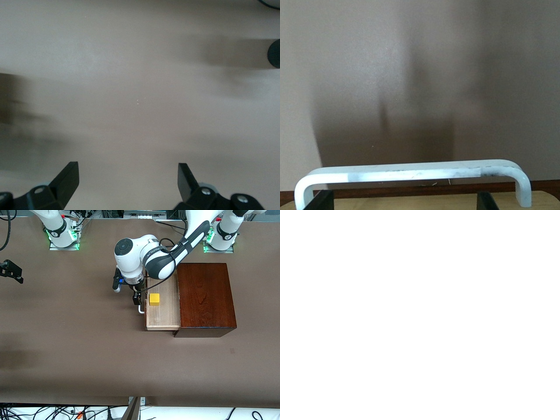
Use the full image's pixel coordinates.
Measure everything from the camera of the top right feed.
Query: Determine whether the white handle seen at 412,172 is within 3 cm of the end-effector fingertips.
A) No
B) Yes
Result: B) Yes
